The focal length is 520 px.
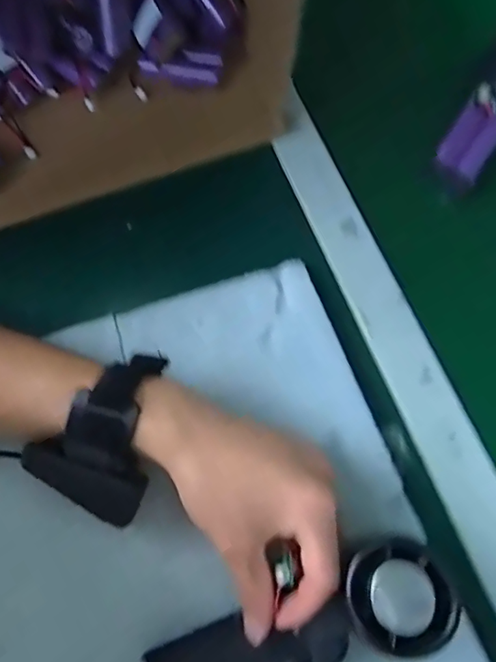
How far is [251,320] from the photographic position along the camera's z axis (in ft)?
1.181

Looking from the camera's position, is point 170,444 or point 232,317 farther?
point 232,317

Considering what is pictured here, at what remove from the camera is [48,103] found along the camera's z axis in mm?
409

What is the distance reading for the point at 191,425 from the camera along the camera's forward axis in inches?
10.61

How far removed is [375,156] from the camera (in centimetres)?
90.2

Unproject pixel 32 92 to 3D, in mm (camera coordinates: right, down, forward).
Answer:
(-175, -193, 407)

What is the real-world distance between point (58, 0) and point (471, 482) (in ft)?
1.522

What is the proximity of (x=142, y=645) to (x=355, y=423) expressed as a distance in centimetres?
18.2

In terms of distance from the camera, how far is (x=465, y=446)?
0.363 meters

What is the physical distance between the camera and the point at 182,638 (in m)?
0.283

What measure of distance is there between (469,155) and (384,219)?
1.780ft

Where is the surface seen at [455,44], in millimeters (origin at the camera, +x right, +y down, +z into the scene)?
(324, -448, 826)

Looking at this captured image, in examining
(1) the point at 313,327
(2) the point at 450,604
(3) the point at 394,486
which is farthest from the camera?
(1) the point at 313,327

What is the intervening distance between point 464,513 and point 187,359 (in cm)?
21.3

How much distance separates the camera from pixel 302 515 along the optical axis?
0.258 meters

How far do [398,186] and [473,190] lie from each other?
128 millimetres

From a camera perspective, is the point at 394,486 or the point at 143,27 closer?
the point at 394,486

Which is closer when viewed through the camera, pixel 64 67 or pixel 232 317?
pixel 232 317

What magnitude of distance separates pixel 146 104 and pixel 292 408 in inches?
10.70

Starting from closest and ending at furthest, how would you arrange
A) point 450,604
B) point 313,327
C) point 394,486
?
point 450,604, point 394,486, point 313,327

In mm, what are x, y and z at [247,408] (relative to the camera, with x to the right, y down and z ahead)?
(-1, 51, 342)

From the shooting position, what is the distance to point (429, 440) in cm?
36.9

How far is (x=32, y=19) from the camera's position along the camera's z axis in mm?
385
